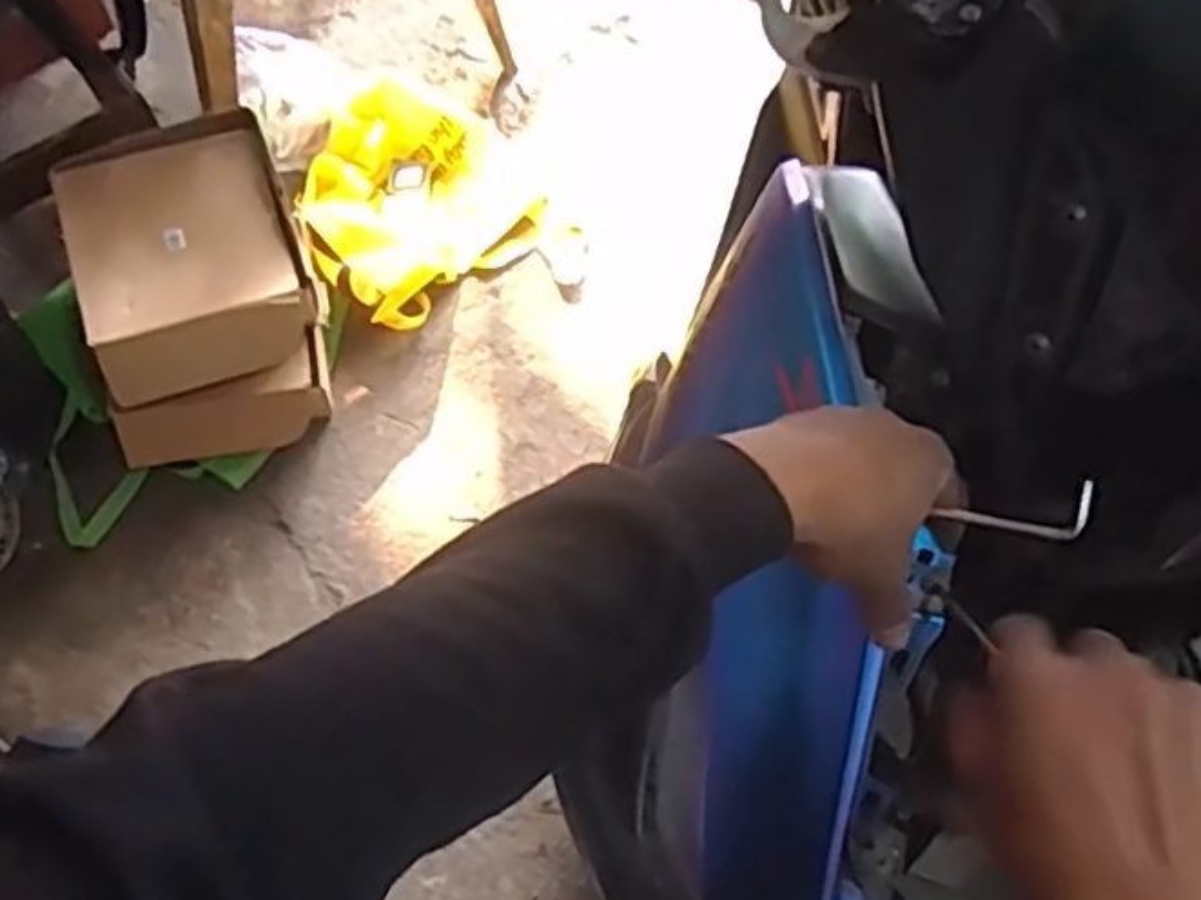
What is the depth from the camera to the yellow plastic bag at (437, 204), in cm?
152.1
